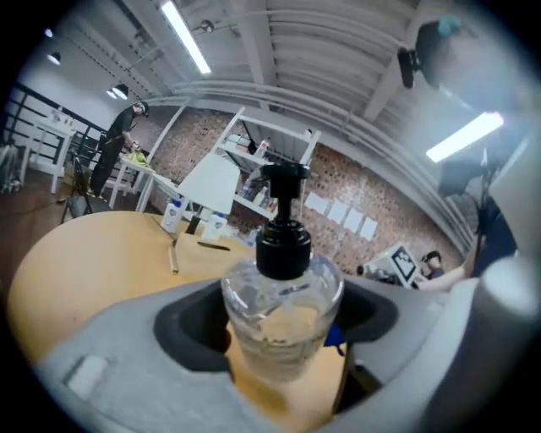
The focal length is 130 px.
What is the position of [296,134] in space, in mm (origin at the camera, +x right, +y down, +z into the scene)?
(201, -812, 1130)

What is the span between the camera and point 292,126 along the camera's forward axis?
178.9cm

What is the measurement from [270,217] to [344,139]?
1.794 meters

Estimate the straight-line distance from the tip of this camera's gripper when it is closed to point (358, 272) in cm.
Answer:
18.9

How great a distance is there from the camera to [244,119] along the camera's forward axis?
1.202 meters

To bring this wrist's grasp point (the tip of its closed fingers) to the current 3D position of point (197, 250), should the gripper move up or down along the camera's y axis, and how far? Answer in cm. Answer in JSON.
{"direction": "down", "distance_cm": 4.8}

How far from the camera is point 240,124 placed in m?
1.858

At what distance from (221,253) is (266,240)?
0.377m

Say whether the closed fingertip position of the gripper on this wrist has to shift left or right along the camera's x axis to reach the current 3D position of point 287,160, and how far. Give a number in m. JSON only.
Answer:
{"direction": "right", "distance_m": 0.159}

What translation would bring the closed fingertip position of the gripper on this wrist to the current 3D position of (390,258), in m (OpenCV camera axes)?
(0.168, 0.013, 0.042)

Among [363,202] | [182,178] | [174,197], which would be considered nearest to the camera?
[174,197]

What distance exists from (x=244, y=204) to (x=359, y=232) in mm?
1567

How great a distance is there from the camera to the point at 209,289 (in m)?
0.078

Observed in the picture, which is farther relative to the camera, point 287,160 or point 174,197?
point 287,160

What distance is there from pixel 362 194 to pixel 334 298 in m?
2.002

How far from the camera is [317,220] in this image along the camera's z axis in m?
1.655

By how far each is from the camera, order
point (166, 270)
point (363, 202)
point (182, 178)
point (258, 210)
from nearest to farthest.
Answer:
1. point (166, 270)
2. point (258, 210)
3. point (363, 202)
4. point (182, 178)

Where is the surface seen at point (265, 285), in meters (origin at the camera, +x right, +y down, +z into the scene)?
(-0.008, 0.048, 0.081)

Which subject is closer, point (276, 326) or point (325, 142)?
point (276, 326)

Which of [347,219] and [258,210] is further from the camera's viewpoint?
[347,219]

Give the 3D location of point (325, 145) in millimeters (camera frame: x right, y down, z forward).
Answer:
(741, -1060, 1719)

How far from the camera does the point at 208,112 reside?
197.4 cm

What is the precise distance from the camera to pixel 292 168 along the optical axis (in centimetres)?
7.7

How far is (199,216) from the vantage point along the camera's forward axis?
0.437m

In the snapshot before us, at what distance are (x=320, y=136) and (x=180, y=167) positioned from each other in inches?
96.95

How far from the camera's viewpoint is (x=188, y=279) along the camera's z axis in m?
0.297

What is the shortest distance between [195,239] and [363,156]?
231.8 cm
